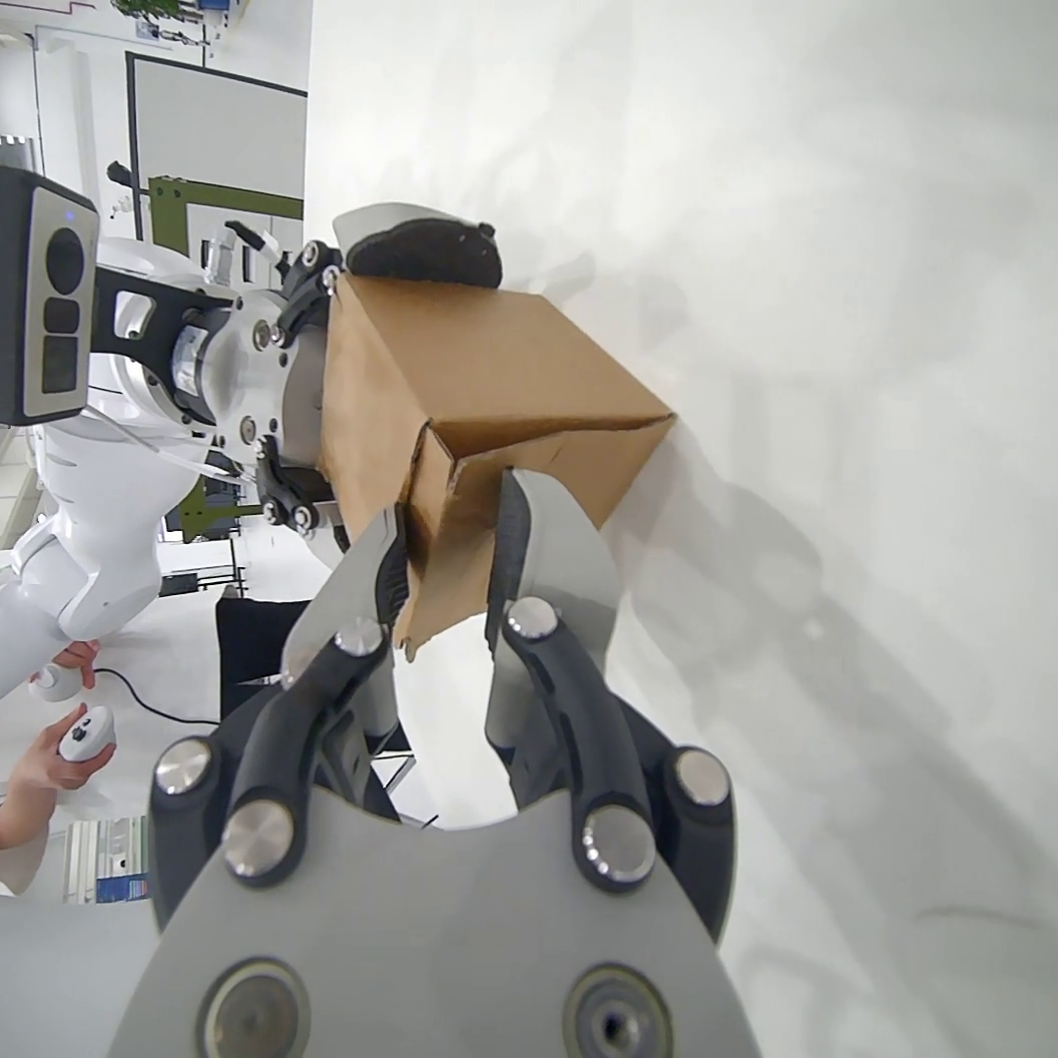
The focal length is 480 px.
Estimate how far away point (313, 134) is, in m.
0.430
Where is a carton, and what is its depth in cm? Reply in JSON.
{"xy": [483, 371], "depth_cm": 12.8}
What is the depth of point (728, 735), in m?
0.132
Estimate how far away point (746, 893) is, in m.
0.130
